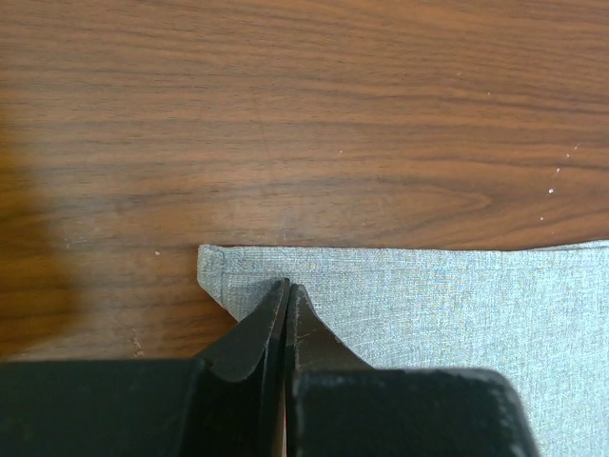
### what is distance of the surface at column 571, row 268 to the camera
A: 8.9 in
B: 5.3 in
A

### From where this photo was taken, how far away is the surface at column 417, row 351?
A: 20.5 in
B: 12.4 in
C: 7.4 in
C

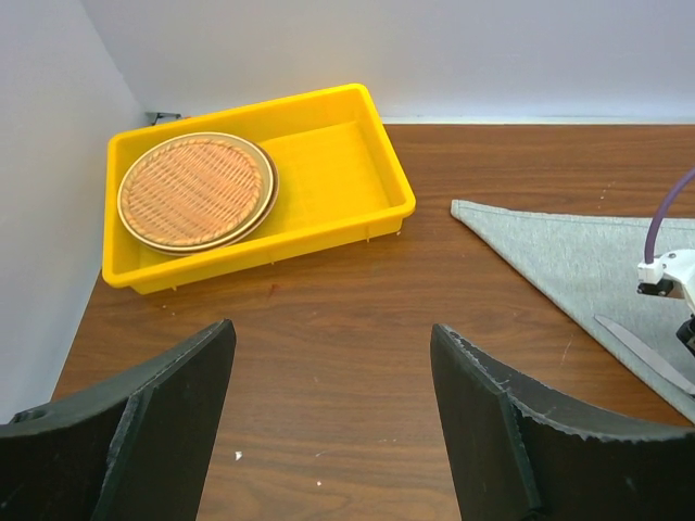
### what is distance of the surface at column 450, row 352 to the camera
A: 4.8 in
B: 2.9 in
A

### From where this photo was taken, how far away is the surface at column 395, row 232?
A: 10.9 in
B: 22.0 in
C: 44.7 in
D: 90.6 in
B

